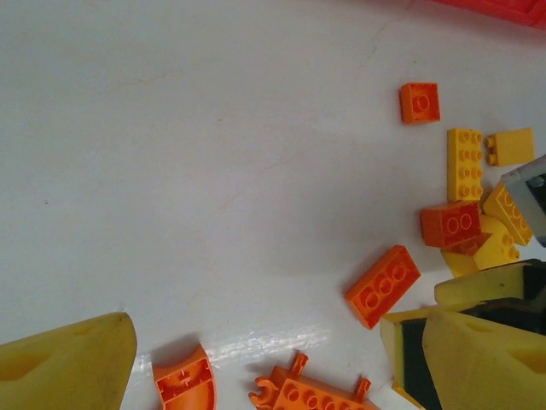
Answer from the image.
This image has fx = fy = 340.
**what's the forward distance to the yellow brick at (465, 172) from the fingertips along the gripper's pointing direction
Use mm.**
210 mm.

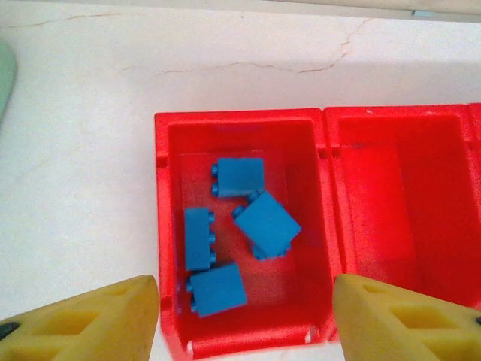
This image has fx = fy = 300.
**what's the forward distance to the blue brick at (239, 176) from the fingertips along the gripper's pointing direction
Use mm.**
152 mm.

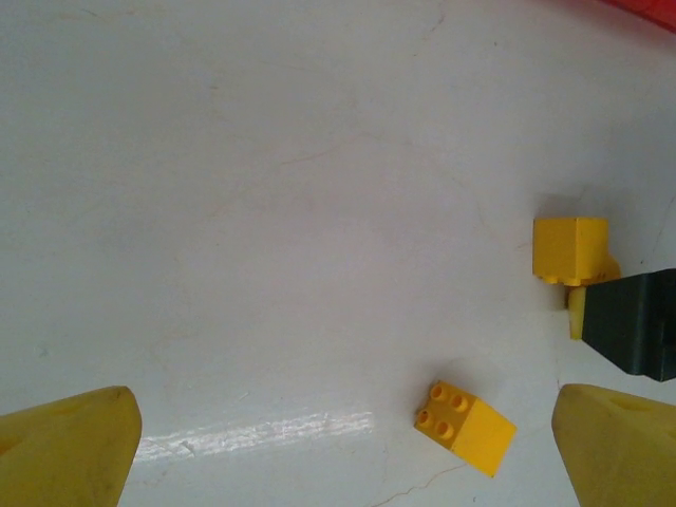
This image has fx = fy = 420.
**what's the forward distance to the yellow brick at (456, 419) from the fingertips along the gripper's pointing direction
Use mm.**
91 mm.

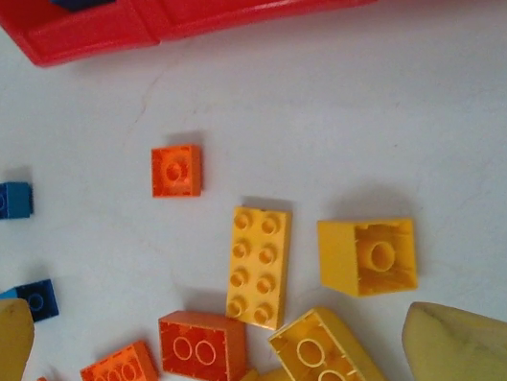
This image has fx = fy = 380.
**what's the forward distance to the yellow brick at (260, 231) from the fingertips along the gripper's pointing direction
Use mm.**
101 mm.

